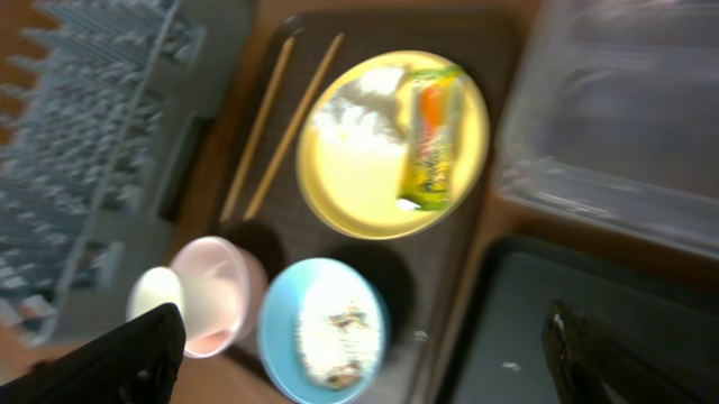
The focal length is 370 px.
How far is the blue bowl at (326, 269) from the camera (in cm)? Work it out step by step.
Real size ≈ 12.0 cm
Opposite edges: (258, 331), (389, 331)
Size in the image = 389 - 258 = 131 px
Depth = focal length * real size / size in the image = 370 * 12.0 / 131 = 33.9 cm
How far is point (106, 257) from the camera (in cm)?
42.7
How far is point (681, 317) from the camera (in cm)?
23.8
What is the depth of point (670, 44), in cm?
27.0
